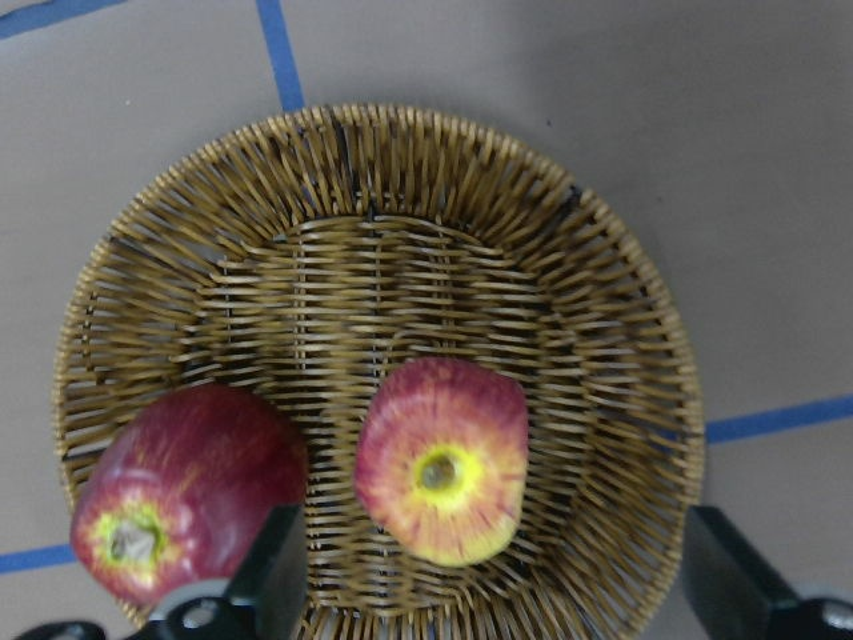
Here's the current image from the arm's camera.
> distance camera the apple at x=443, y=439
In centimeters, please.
22.1 cm
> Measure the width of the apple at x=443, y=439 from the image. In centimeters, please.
6.3 cm
